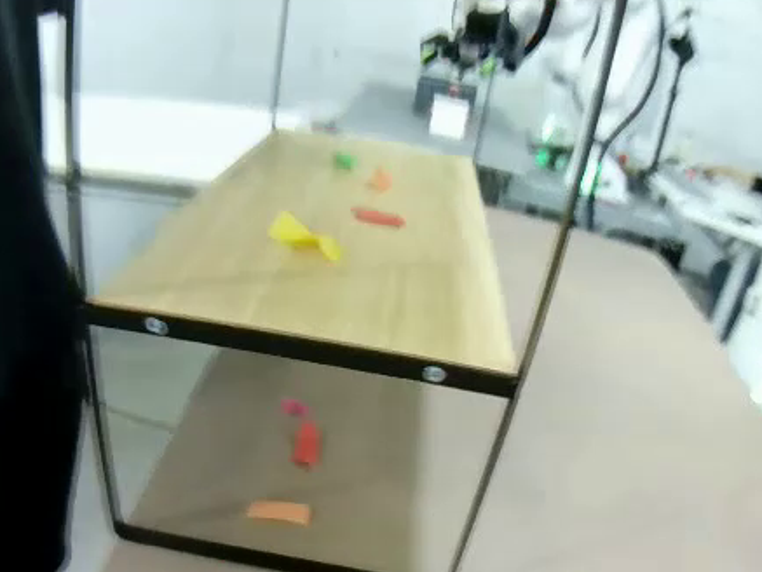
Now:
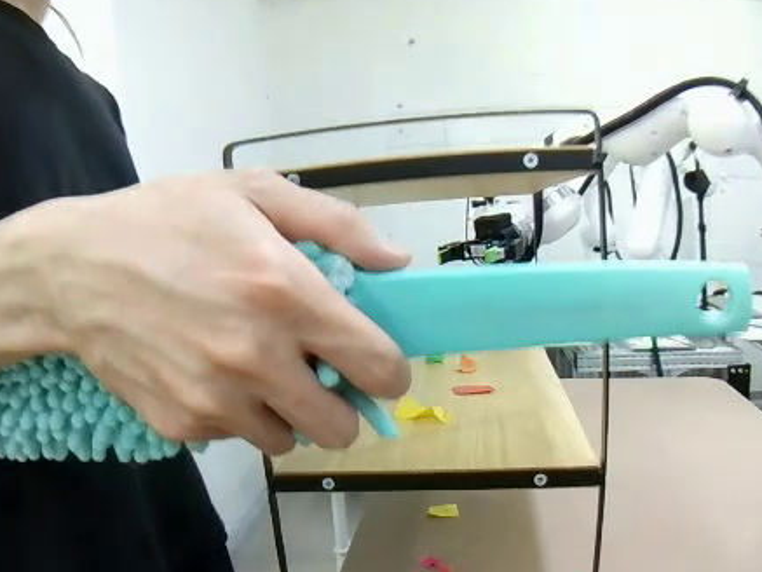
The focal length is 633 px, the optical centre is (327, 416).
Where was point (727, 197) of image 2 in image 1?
[701, 75]
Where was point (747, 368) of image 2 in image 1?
[681, 248]
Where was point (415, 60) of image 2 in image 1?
out of view
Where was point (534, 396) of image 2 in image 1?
[451, 246]
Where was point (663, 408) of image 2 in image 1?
[593, 273]
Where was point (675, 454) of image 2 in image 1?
[597, 331]
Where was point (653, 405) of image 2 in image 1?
[583, 266]
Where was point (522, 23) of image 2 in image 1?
out of view
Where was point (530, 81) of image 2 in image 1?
out of view
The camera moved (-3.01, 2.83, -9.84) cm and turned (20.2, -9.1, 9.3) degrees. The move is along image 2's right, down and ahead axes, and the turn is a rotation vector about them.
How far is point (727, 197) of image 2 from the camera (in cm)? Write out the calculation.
Same point in image 1: (701, 75)
Lens distortion: too large to triangulate
Depth by eye ≈ 285.8 cm
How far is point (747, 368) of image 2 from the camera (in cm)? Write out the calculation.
Same point in image 1: (681, 248)
Lens distortion: too large to triangulate
Depth by eye ≈ 184.3 cm
